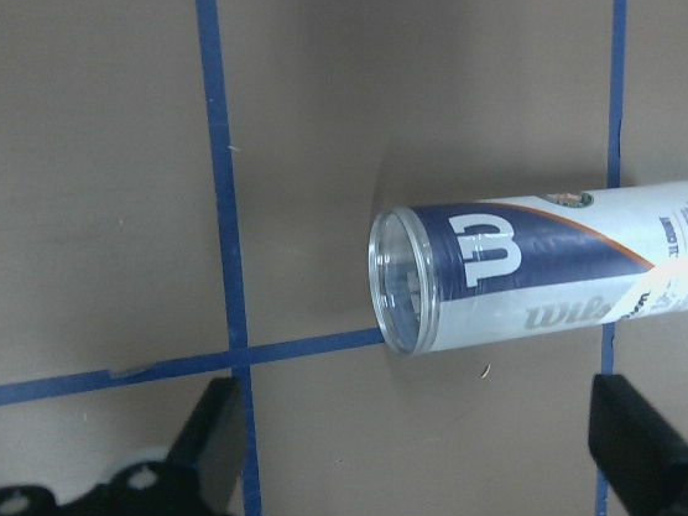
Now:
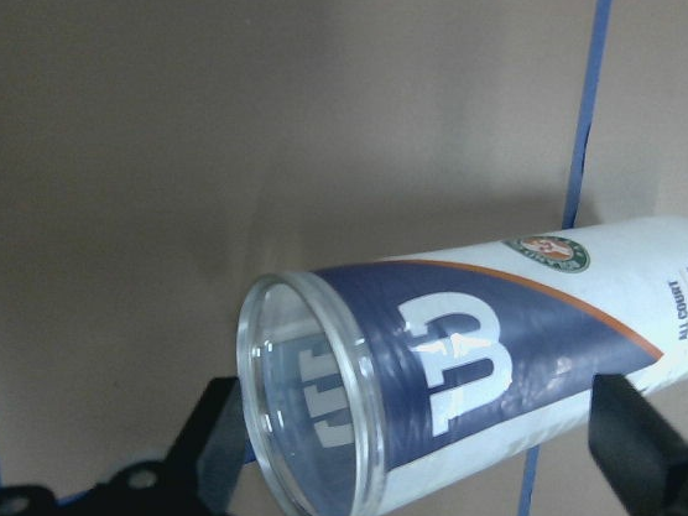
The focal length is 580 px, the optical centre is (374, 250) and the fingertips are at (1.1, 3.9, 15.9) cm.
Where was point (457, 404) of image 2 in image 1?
[482, 271]
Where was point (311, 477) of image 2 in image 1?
[407, 331]
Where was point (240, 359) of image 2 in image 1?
[370, 266]
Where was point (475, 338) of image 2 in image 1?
[496, 237]
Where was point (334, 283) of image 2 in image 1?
[417, 211]
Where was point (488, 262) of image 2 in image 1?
[514, 201]
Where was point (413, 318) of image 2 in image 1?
[457, 224]
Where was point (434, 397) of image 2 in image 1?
[467, 265]
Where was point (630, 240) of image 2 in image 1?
[636, 193]
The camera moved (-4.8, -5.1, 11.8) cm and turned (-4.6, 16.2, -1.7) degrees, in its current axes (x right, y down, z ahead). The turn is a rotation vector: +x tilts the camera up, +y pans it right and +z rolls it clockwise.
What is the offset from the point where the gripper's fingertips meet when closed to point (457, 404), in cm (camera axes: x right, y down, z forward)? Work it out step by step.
In image 1: (482, 271)
Lens distortion: small
Without the rotation = (482, 271) rotated by (4.6, -16.2, 1.7) degrees = (317, 225)
Shift in y = 225 - 404 = -179 px
Pixels from centre = 225 - 250 = -25 px
Depth = (focal length * move down - pixels from centre * move ahead) / shift = (580 * (-5.1) - (-25) * 11.8) / (-179) = (-2958 - (-295)) / (-179) = -2663 / (-179) = 14.9 cm
Right of the camera = (x - centre x) * depth / focal length = (457 - 374) * 14.9 / 580 = 2.1 cm
Down from the camera = (y - centre y) * depth / focal length = (404 - 250) * 14.9 / 580 = 4.0 cm
Offset = (right, down, depth) - fingertips = (2.1, 4.0, 14.9) - (1.1, 3.9, 15.9) = (1.0, 0.1, -1.0) cm
Between the fingers? yes
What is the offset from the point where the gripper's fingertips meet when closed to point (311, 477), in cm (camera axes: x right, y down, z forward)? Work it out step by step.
In image 1: (407, 331)
Lens distortion: small
Without the rotation = (407, 331) rotated by (4.6, -16.2, 1.7) degrees = (239, 284)
Shift in y = 284 - 477 = -193 px
Pixels from centre = 284 - 250 = 34 px
Depth = (focal length * move down - pixels from centre * move ahead) / shift = (580 * (-5.1) - 34 * 11.8) / (-193) = (-2958 - 401.2) / (-193) = -3359.2 / (-193) = 17.4 cm
Right of the camera = (x - centre x) * depth / focal length = (311 - 374) * 17.4 / 580 = -1.9 cm
Down from the camera = (y - centre y) * depth / focal length = (477 - 250) * 17.4 / 580 = 6.8 cm
Offset = (right, down, depth) - fingertips = (-1.9, 6.8, 17.4) - (1.1, 3.9, 15.9) = (-3.0, 2.9, 1.5) cm
Between the fingers? no
